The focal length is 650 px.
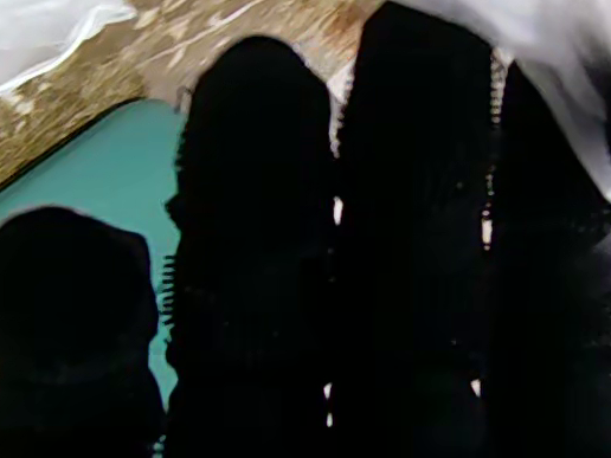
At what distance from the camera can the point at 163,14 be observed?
0.33m

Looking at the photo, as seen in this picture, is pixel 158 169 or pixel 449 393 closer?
pixel 449 393

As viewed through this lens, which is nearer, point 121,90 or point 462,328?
point 462,328

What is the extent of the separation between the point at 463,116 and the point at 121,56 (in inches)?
10.78

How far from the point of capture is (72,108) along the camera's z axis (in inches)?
13.12

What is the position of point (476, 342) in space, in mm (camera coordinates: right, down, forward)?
(25, 16, 92)

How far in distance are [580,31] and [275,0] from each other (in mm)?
360

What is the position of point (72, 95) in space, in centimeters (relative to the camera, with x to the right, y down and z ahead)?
(-10.9, -6.4, 32.3)

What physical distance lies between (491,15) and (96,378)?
0.08 metres

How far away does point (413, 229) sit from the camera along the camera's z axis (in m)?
0.09

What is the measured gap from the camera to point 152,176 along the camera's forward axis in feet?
1.13

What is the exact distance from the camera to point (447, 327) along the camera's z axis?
0.09m

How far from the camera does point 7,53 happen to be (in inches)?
9.62

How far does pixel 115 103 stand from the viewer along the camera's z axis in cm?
36.1

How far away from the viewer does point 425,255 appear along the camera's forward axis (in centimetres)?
8.9

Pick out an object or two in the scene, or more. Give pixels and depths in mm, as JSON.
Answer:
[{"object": "teal container", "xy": [111, 174], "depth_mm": 343}]

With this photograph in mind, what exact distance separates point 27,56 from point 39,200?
10.0 cm
